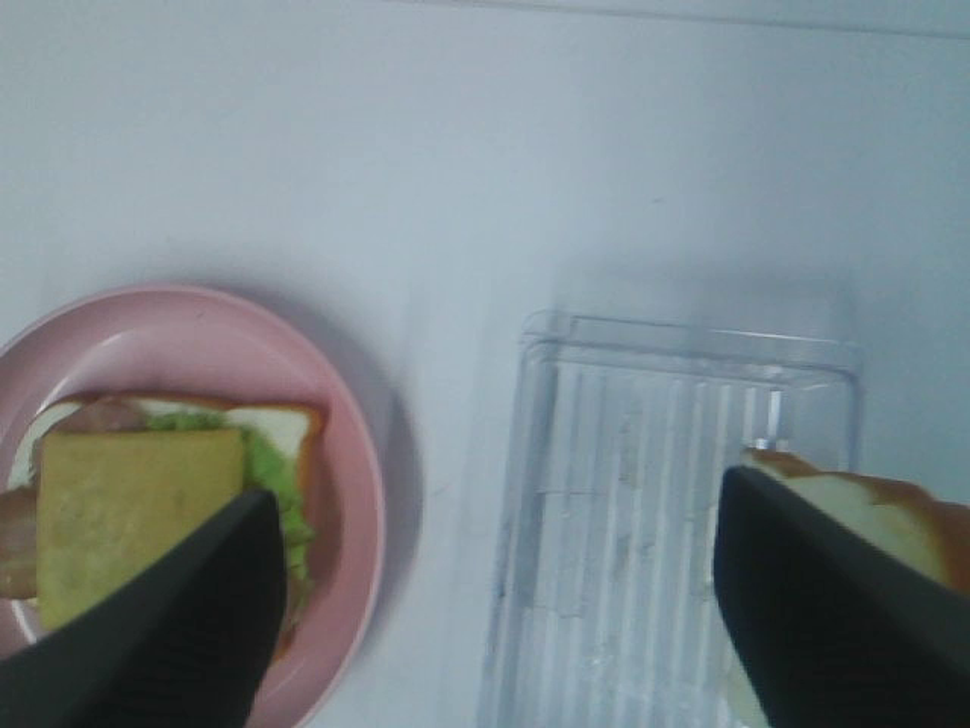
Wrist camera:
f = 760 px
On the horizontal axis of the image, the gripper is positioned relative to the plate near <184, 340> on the right.
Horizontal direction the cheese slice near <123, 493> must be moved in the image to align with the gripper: right.
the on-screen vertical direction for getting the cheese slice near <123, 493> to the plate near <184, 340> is up
